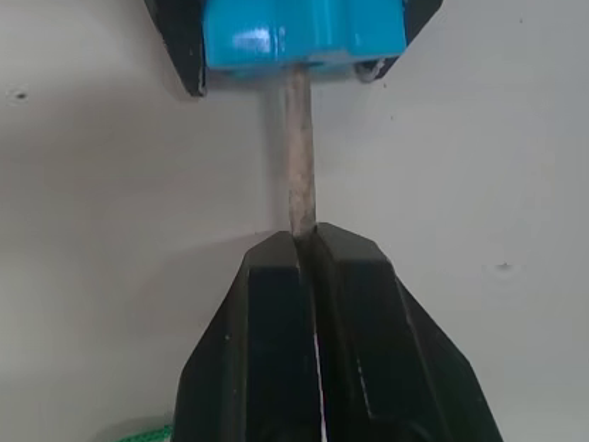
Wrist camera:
the spot at (313, 51) depth (centimetres): 7.9
depth reading for the spot at (99, 417) (centimetres): 9.6
camera range to the spot at (12, 316) (centimetres): 9.3
the spot at (70, 356) to the spot at (12, 316) straight line (centimetres): 1.2
depth of the spot at (156, 414) (centimetres): 9.8
